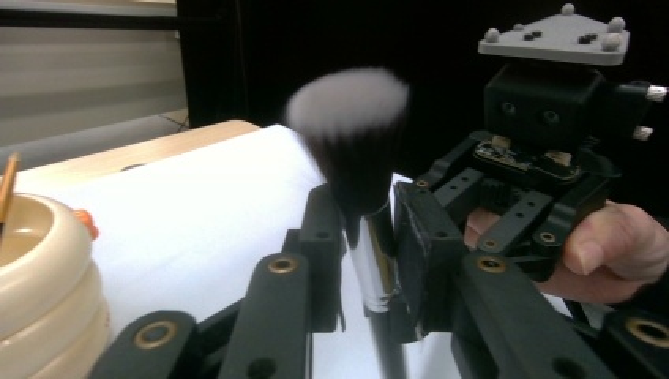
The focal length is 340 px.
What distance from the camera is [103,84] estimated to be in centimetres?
142.3

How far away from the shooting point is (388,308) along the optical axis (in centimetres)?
9.7

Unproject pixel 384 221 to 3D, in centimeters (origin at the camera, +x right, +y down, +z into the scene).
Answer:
(1.3, 0.8, 8.8)

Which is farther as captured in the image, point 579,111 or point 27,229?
point 27,229

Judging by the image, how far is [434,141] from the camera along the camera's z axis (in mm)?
1021

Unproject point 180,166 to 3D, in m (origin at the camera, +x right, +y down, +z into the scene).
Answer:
(-0.202, -0.030, 0.447)

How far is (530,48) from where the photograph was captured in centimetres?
13.7

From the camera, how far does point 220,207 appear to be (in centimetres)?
38.4

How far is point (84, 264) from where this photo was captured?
7.31 inches

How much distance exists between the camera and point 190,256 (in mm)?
312

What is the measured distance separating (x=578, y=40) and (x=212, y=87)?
4.653 feet

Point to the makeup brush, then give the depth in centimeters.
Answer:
(352, 119), 7.7 centimeters

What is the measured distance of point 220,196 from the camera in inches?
15.83

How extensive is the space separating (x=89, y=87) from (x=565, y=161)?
1699mm

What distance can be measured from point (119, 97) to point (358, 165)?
1757 millimetres

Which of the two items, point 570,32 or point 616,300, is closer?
point 570,32

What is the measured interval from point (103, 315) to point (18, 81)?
1.43 meters

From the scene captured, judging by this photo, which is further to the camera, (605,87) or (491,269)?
(605,87)
